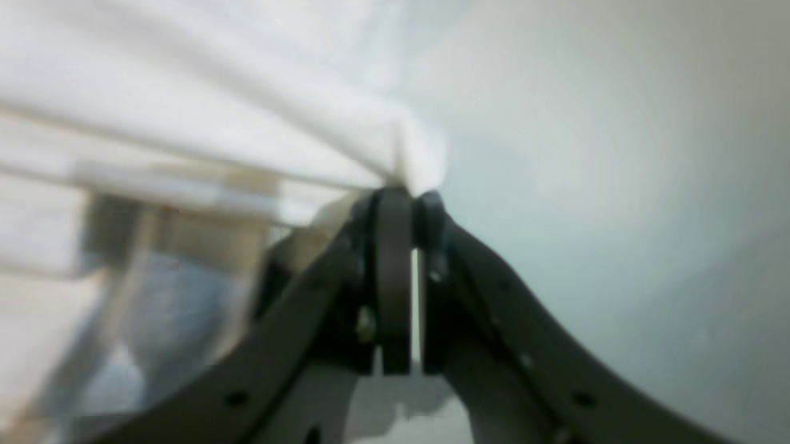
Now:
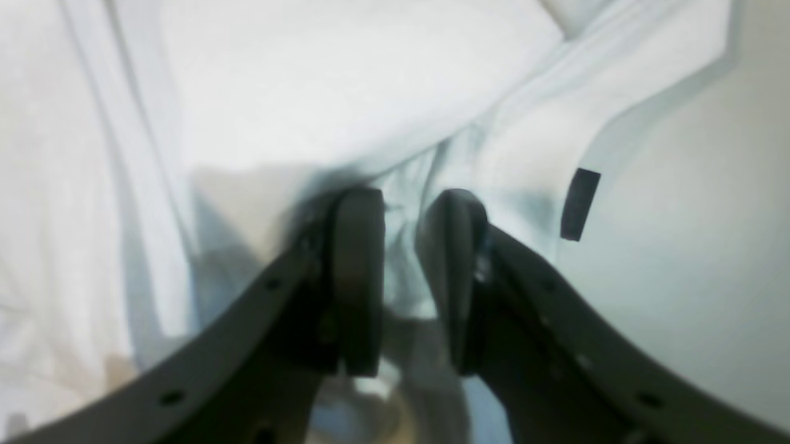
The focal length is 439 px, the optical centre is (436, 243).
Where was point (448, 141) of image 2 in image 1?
out of view
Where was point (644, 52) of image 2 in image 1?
out of view
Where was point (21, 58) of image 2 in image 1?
out of view
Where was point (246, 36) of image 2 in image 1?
out of view
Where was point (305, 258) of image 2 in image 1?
on the gripper
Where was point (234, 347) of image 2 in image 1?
on the gripper
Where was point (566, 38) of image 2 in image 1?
out of view
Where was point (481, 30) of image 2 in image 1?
out of view
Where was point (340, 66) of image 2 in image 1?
out of view
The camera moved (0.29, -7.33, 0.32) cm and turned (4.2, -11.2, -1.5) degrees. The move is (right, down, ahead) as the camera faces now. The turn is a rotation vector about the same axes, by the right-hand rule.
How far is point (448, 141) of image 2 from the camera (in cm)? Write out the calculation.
Same point in image 1: out of view, so can't triangulate
Estimated depth ~ 11.8 cm
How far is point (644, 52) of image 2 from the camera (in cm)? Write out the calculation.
Same point in image 1: out of view, so can't triangulate
Estimated depth ~ 12.4 cm
